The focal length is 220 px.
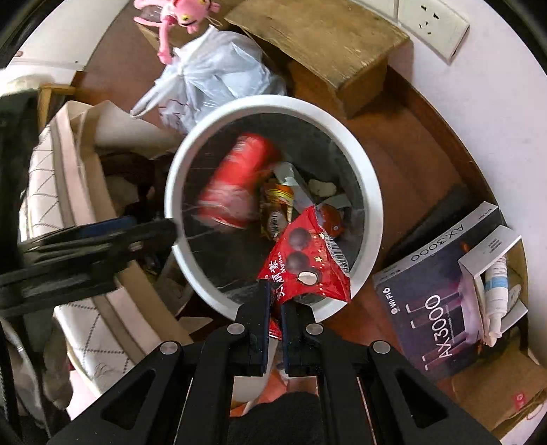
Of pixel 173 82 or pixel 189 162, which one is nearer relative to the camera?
pixel 189 162

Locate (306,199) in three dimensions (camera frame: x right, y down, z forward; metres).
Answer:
(0.057, -0.041, 0.378)

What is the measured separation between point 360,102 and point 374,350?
0.43 m

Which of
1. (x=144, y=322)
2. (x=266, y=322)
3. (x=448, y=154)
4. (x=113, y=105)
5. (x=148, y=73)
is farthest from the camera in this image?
(x=148, y=73)

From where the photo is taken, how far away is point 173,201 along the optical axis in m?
0.25

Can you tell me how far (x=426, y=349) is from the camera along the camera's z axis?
0.988 ft

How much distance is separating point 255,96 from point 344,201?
253 mm

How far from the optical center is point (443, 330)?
0.29 meters

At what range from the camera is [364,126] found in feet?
1.30

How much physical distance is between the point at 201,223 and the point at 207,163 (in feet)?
0.28

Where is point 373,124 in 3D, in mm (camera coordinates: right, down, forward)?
(208, -208, 387)

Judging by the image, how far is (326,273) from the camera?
0.11m

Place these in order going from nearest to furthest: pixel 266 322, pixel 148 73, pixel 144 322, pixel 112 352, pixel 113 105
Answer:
pixel 266 322 → pixel 112 352 → pixel 144 322 → pixel 113 105 → pixel 148 73

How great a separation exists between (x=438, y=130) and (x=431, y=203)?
0.15 metres

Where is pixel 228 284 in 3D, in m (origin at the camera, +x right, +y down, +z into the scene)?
(-0.060, 0.082, 0.278)

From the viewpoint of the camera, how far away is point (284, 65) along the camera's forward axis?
430mm

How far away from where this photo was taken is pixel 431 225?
14.16 inches

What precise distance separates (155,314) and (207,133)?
0.25 metres

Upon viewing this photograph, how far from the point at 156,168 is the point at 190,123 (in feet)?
0.61

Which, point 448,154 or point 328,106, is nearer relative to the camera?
point 448,154

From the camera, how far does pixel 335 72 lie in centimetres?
21.5

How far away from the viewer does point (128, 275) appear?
25.9cm

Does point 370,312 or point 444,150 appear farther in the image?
point 370,312
